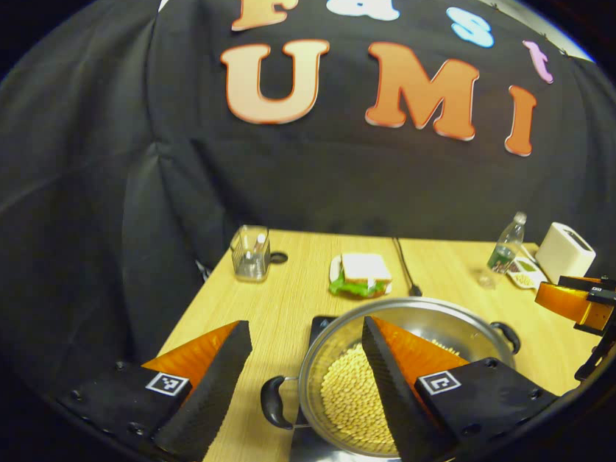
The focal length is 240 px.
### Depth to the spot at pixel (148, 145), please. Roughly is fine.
Around 0.59 metres

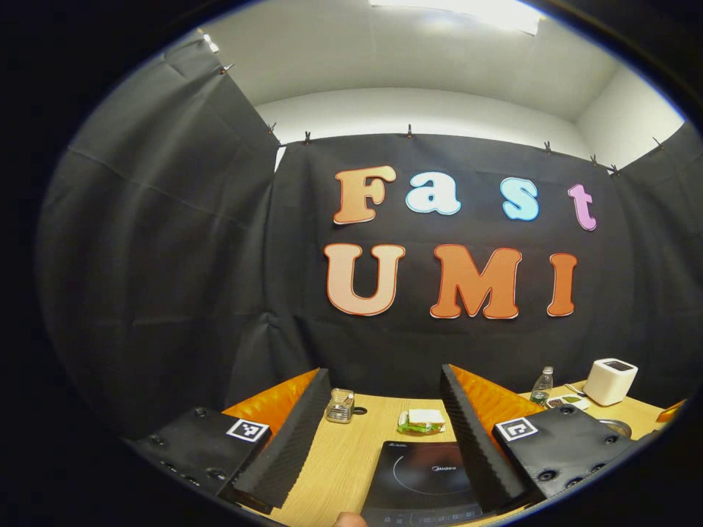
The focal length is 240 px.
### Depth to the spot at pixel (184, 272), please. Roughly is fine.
Around 0.57 metres

